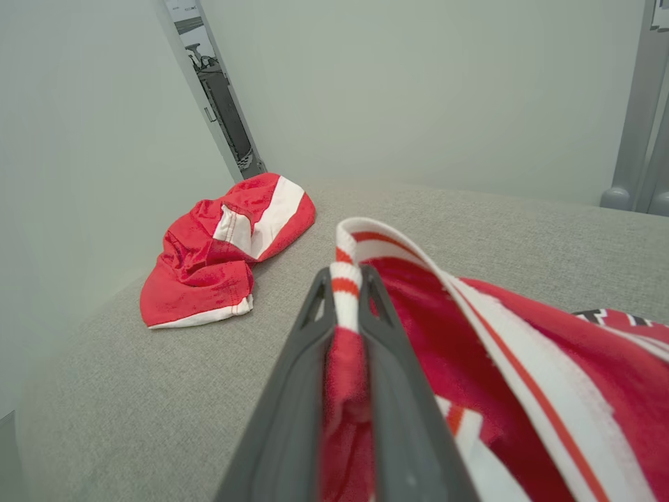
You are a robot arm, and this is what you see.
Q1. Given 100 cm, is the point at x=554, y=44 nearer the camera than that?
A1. Yes.

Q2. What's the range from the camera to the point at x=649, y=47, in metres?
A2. 0.426 m.

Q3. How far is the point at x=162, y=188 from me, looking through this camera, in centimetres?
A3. 80.0 cm.

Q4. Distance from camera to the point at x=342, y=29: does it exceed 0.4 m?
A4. Yes.

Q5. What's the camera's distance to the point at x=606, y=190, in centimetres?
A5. 55.6 cm.

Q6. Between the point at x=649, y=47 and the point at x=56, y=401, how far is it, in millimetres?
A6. 794 mm.

